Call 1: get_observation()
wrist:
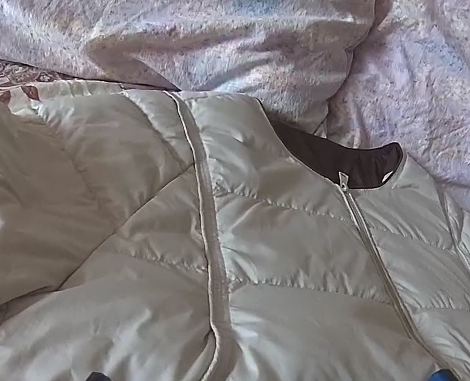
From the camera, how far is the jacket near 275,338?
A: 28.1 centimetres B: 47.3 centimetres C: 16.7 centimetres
C: 16.7 centimetres
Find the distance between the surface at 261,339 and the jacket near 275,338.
0.7 centimetres
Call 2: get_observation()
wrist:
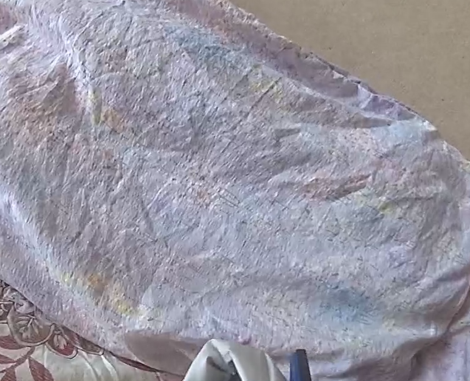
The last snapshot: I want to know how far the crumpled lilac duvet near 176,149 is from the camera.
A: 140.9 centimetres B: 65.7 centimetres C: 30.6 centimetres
C: 30.6 centimetres
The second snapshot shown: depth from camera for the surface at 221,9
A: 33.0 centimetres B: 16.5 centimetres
A: 33.0 centimetres
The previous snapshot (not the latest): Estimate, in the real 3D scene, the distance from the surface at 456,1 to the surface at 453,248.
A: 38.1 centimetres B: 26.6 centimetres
A: 38.1 centimetres
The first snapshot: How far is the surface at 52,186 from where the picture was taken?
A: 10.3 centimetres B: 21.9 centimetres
B: 21.9 centimetres
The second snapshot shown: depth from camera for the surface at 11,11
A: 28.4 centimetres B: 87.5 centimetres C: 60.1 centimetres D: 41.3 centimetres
A: 28.4 centimetres
